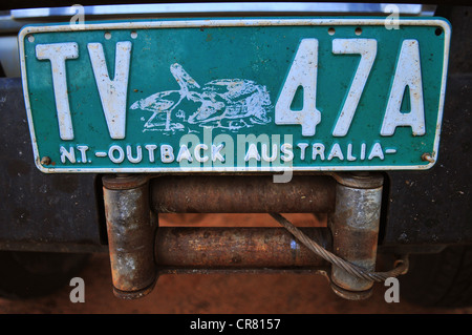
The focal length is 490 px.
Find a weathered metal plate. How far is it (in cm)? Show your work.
Position in the image: (236, 93)
Edges: (25, 97), (444, 93)
Apparent size = sqrt((444 - 25)^2 + (97 - 93)^2) = 419 px
Physical size ≈ 36.8 cm
Distance = focal length * physical size / apparent size = 490 * 36.8 / 419 = 43.0 cm
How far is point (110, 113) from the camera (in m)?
0.435
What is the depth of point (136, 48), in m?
0.422
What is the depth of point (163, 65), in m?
0.424
